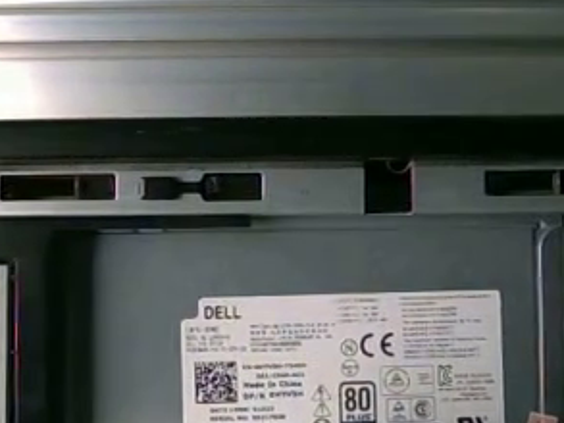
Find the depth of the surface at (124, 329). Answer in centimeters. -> 18.3cm
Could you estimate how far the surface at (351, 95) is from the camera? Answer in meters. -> 0.346m
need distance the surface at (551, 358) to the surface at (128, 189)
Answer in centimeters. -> 10.8cm
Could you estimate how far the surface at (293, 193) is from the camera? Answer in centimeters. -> 17.6cm
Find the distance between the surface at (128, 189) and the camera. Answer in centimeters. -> 17.7cm
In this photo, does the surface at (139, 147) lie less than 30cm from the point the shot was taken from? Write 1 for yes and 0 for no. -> 1
